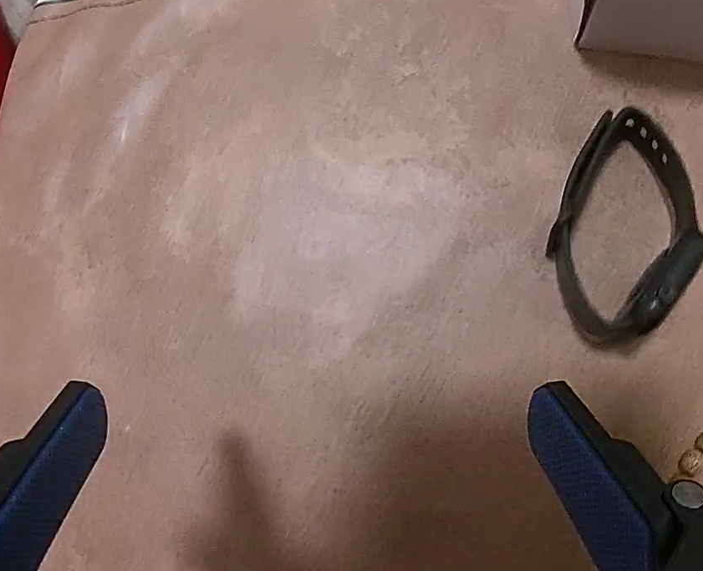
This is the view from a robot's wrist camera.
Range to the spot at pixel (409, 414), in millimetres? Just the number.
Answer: 165
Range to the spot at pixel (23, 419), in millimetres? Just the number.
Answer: 184
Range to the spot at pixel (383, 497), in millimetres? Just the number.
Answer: 162
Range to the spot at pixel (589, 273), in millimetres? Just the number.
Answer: 161
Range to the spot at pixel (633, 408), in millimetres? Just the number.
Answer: 153
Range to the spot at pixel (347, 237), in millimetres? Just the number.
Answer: 175
